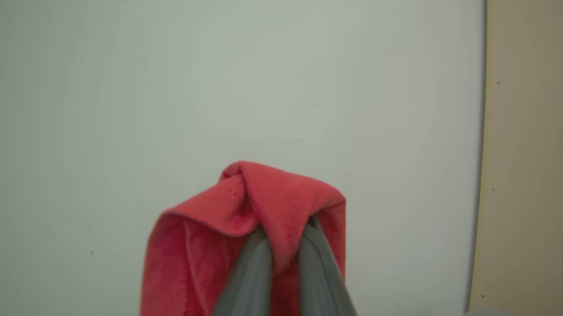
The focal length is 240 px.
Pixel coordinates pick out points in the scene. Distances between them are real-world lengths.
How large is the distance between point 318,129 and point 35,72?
46.1 cm

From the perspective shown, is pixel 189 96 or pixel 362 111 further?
pixel 362 111

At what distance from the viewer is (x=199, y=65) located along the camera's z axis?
414 mm

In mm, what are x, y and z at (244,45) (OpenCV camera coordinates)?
(-67, -203, 441)

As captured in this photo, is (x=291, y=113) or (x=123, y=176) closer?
(x=123, y=176)

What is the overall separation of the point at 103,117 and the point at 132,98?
51 mm

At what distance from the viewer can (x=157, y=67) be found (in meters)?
0.392

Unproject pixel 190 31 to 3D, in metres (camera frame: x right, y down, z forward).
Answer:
(-0.152, -0.211, 0.409)

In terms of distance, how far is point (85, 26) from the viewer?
359 millimetres

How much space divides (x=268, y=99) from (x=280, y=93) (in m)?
0.028

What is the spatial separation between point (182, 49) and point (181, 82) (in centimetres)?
5.5

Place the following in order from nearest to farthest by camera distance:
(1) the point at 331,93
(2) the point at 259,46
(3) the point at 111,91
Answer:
(3) the point at 111,91
(2) the point at 259,46
(1) the point at 331,93

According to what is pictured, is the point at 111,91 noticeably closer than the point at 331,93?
Yes

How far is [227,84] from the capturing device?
431 millimetres

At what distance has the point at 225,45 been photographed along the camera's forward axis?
42.9 cm

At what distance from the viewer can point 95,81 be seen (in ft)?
1.194

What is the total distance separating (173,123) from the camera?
0.400 m

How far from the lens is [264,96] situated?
45.5 centimetres

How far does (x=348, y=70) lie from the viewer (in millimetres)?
527

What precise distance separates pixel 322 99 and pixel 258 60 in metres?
0.148

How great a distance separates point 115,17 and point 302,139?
36.4cm

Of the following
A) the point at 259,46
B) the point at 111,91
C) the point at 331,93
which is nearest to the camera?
the point at 111,91

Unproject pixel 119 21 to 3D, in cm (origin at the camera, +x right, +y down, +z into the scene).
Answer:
(-25.0, -21.1, 37.5)
